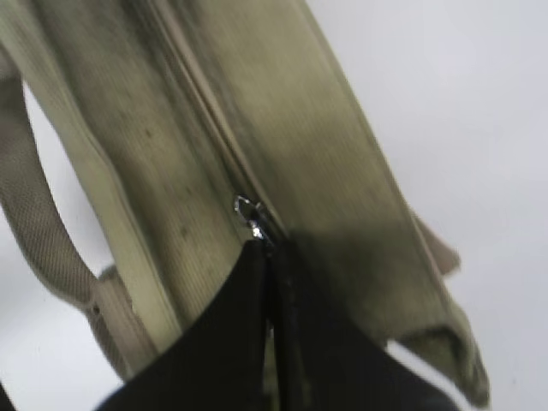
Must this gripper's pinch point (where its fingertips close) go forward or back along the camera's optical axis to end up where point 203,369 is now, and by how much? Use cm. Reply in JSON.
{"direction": "back", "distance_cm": 5.6}

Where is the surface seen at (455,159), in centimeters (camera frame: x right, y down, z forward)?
(11.8, -2.0, 27.6)

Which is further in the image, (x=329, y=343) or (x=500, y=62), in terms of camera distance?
(x=500, y=62)

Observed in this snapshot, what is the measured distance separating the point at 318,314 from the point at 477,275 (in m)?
0.23

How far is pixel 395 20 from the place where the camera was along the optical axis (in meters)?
0.27

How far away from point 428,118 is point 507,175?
0.07m

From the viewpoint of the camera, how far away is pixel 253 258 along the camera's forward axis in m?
0.11

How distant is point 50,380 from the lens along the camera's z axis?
29.3 cm

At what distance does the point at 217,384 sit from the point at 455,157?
255mm

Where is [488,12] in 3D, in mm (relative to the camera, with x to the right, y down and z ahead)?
(142, -119, 283)

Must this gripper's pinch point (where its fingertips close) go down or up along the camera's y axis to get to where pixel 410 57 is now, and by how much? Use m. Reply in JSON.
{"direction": "up", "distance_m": 0.111}

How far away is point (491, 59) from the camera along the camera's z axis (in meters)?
0.28

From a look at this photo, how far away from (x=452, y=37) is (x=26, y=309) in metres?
0.34

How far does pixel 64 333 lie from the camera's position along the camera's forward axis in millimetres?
297

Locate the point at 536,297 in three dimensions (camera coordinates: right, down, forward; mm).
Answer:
(172, 71, 280)

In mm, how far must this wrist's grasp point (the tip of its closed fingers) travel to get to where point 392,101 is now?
188

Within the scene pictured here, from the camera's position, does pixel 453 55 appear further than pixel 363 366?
Yes

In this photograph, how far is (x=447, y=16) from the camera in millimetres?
279

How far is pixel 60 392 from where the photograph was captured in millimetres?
294

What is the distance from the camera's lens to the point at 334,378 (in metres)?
0.06

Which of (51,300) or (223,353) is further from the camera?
(51,300)

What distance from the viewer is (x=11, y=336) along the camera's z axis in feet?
0.96

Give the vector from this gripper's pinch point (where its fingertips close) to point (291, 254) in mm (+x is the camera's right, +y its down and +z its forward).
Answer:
(5, -9, -13)

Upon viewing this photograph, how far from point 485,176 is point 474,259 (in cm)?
5.5
